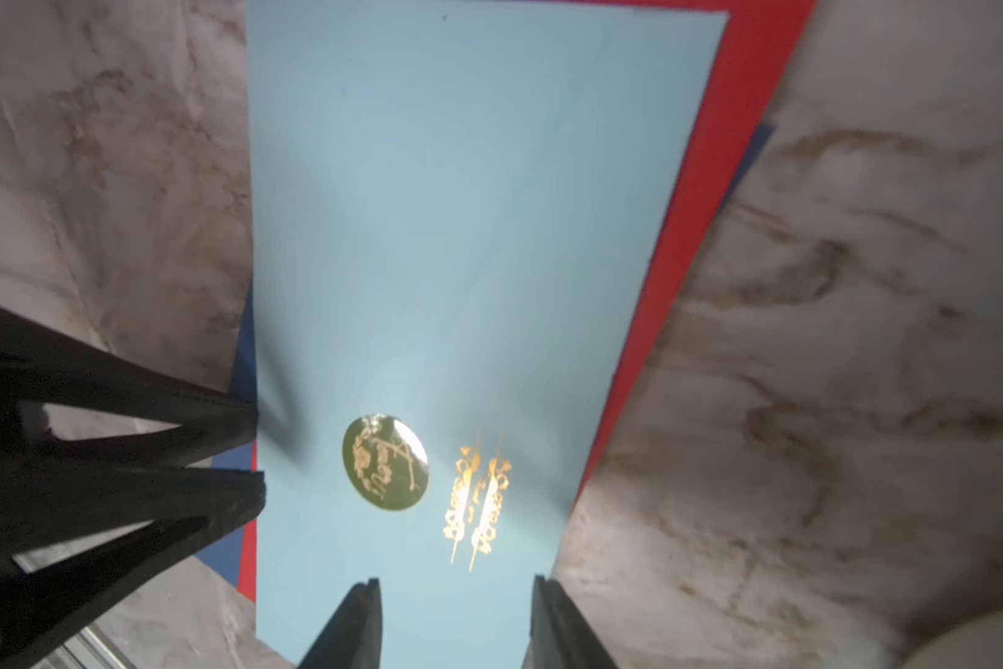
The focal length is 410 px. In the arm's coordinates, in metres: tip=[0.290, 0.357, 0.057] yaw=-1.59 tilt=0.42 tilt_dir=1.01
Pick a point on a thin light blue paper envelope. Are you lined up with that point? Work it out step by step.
Thin light blue paper envelope: pixel (467, 140)
Where the gripper would land: (498, 520)
Gap right in the picture ~ -0.009 m
Gap up in the picture ~ 0.098 m
Picture right, in the arm's axes = (cos(yaw), sin(yaw)) = (cos(-1.59), sin(-1.59)) = (-0.019, -1.000)
Picture up, in the arm's axes = (-sin(yaw), cos(yaw)) = (1.000, -0.019)
Move = gap right * picture right + gap up * picture up = -0.009 * (-0.019, -1.000) + 0.098 * (1.000, -0.019) = (0.098, 0.007) m
New position = tip + move = (0.290, 0.357) + (0.098, 0.007) = (0.388, 0.364) m
Distance to move = sqrt(0.098**2 + 0.007**2) = 0.098 m
Lined up (within 0.02 m)? 0.098 >= 0.02, so no
